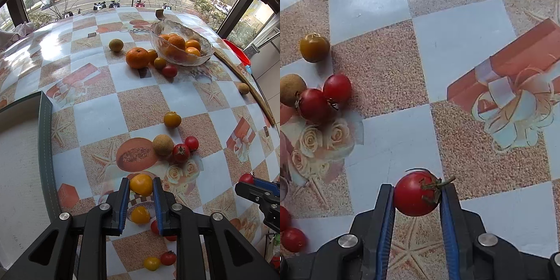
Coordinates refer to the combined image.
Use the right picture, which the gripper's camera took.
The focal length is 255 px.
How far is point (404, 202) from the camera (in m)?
0.107
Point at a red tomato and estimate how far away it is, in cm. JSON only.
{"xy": [416, 192], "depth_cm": 10.6}
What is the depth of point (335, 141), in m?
0.173
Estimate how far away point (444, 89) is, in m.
0.158
